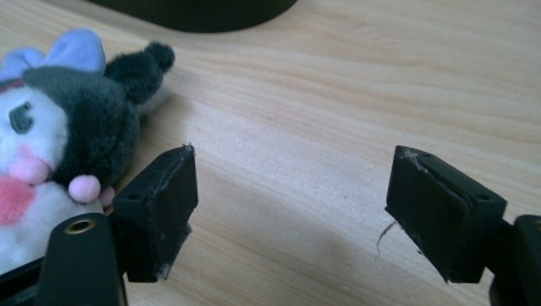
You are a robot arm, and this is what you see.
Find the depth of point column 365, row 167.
About 145 mm from the camera.

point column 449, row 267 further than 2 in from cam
Yes.

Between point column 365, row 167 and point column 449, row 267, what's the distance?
I'd say 79 mm.

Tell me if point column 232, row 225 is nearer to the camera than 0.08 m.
No.

